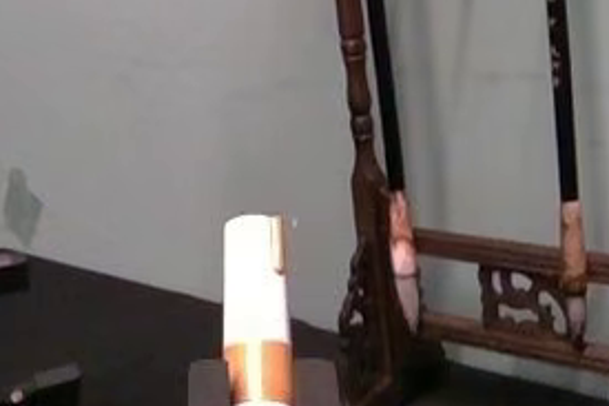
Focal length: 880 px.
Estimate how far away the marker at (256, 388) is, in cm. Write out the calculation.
Real size ~ 1.1 cm
Endpoints: (230, 389), (292, 387)
Apparent size = sqrt((292 - 230)**2 + (389 - 387)**2) = 62 px
Depth = focal length * real size / apparent size = 880 * 1.1 / 62 = 15.6 cm
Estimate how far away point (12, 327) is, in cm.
66.6
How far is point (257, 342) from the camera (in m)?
0.16
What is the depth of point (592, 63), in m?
0.42
